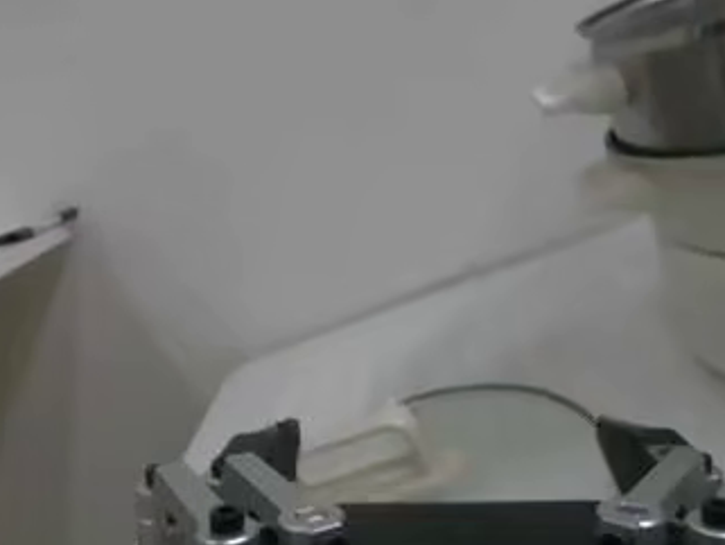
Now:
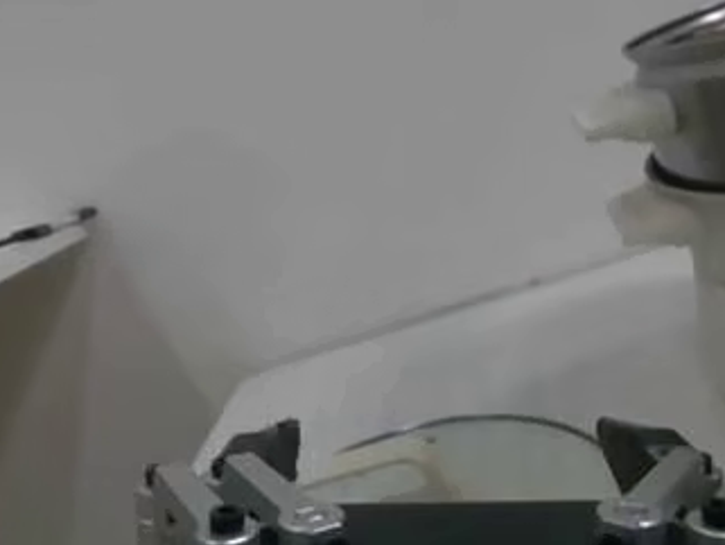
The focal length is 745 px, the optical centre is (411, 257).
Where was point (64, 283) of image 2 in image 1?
[49, 284]
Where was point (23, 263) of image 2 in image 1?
[7, 267]
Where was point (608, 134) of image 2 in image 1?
[565, 109]
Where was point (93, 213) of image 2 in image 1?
[75, 214]
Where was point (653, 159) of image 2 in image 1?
[611, 131]
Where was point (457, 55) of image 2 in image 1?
[423, 41]
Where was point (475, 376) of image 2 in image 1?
[455, 351]
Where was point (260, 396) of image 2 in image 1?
[250, 385]
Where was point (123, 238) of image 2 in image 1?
[105, 237]
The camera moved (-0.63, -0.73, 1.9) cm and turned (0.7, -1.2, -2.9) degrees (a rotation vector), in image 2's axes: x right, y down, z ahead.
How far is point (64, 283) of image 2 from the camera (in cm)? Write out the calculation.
Match in image 1: (49, 284)
Lens distortion: small
Corrected for the turn = (49, 284) rotated by (-0.7, 1.2, 2.9) degrees = (67, 275)
Parallax in y = 275 − 283 = -8 px, too small to triangulate
Depth by eye ≈ 78.6 cm
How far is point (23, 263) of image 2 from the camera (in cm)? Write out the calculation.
Match in image 1: (7, 267)
Lens distortion: small
Corrected for the turn = (7, 267) rotated by (-0.7, 1.2, 2.9) degrees = (27, 256)
Parallax in y = 256 − 263 = -7 px, too small to triangulate
Depth by eye ≈ 65.4 cm
